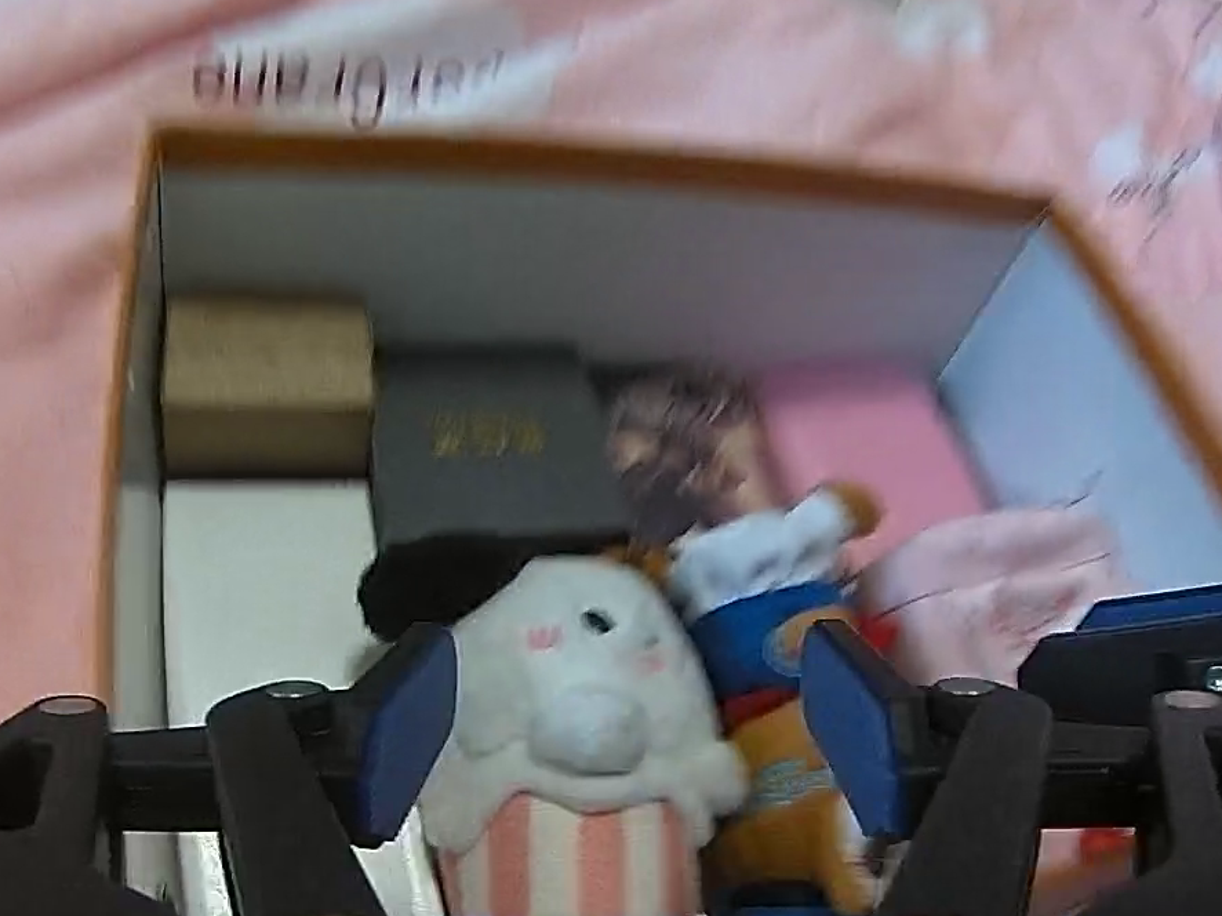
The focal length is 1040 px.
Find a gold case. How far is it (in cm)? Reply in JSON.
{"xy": [266, 382], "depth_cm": 26.5}
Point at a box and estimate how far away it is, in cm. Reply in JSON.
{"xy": [577, 157], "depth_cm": 28.7}
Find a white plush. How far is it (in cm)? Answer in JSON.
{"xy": [591, 720], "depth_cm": 21.2}
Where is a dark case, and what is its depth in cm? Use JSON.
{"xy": [494, 444], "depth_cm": 30.5}
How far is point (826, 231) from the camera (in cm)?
33.3
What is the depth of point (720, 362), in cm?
37.0
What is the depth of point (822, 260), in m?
0.343
